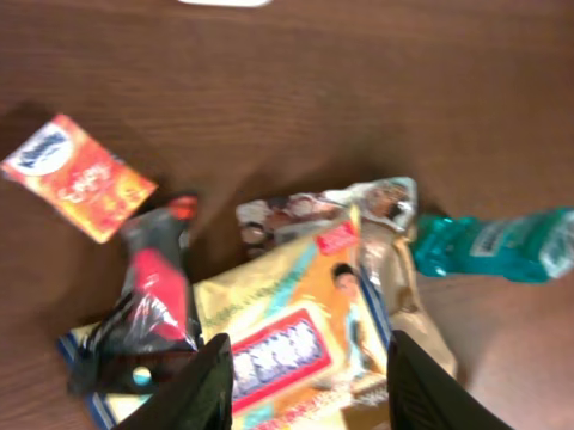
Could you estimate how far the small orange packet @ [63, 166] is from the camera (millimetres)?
around 239 millimetres
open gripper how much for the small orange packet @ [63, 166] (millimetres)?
around 47 millimetres
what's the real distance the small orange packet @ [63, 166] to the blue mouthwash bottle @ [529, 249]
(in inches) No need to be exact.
around 12 inches
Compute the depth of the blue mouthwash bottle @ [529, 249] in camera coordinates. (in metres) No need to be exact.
around 0.28 metres
